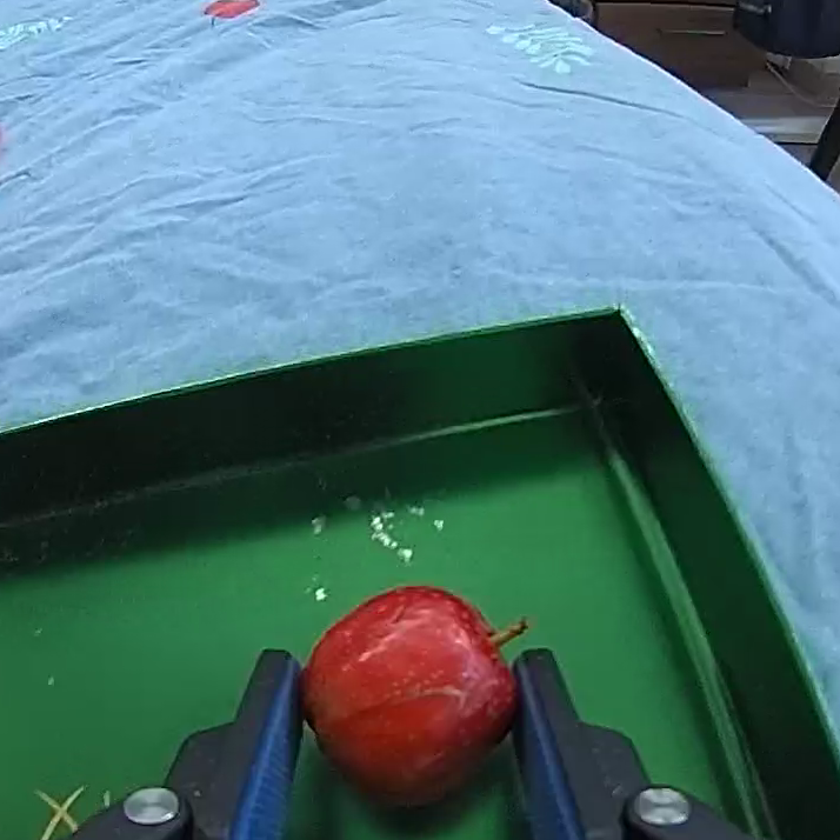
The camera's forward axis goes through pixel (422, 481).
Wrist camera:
Operator: Where is the shiny red apple located with respect to the camera? Answer as x, y, z in centimetres, with axes x right, y up, z backward.
Robot: 0.1, -3.4, -10.2
